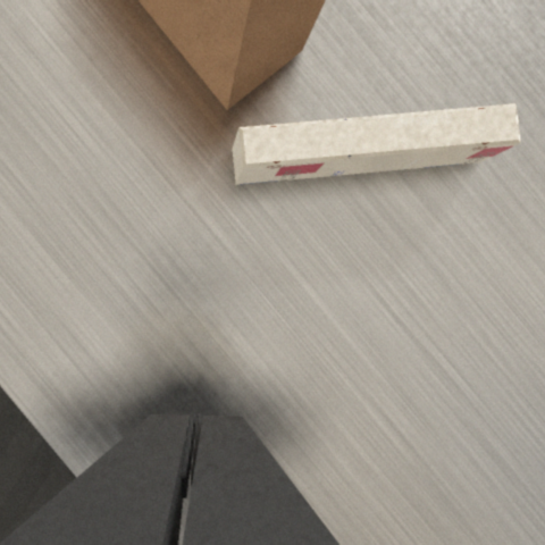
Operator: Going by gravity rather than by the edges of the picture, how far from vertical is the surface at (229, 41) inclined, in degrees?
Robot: 0
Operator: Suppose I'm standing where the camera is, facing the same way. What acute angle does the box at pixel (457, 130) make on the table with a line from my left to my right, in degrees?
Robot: 6
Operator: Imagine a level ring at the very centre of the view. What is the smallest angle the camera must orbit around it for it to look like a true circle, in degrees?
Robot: 8
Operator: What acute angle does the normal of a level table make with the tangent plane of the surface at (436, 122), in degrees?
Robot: 90
